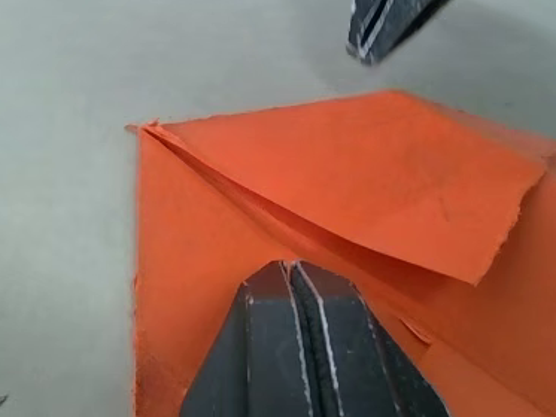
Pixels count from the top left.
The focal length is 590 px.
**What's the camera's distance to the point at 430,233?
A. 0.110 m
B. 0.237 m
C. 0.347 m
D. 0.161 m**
A.

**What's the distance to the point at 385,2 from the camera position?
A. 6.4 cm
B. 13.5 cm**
B.

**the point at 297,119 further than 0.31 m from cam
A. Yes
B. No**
B.

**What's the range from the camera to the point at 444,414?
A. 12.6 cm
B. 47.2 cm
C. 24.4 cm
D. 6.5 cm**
D.

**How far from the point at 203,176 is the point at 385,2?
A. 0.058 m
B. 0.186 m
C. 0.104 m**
A.

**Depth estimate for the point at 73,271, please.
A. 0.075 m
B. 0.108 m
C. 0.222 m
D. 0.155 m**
B.

